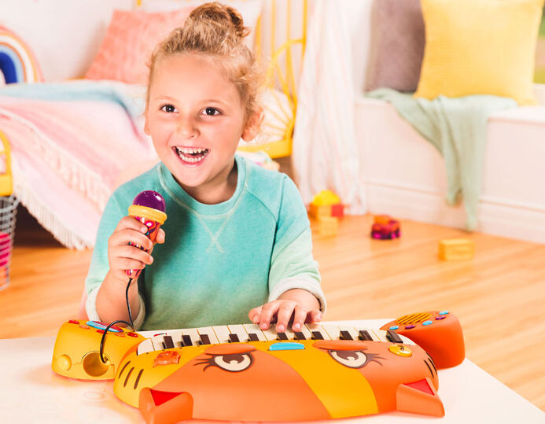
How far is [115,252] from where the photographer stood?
84 cm

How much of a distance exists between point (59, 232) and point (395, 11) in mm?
1736

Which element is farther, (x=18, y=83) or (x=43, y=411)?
(x=18, y=83)

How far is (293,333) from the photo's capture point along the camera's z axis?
0.77 metres

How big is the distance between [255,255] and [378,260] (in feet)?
5.49

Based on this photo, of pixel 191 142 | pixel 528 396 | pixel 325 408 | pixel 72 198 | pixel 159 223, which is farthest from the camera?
pixel 72 198

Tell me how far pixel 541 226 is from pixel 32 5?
2558 millimetres

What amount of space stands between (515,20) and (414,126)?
573 millimetres

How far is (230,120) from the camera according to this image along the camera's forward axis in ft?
3.38

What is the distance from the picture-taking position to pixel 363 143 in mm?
3508

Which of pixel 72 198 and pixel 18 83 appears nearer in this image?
pixel 72 198

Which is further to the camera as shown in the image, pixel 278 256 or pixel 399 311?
pixel 399 311

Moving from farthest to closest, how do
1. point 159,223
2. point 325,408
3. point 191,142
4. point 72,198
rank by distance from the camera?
point 72,198
point 191,142
point 159,223
point 325,408

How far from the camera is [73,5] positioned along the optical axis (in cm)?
395

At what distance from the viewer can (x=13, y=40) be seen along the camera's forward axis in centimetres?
355

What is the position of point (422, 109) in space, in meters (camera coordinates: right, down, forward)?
(0.61, -0.42, 3.20)

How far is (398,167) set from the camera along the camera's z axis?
339 centimetres

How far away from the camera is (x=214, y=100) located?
101 centimetres

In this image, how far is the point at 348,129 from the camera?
3.45 metres

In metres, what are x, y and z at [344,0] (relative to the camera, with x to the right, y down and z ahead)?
(0.31, -0.91, 3.39)

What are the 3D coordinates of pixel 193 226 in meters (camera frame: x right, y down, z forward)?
(-0.11, 0.02, 1.05)

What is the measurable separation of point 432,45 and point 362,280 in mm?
1247

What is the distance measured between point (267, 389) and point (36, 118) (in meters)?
2.30
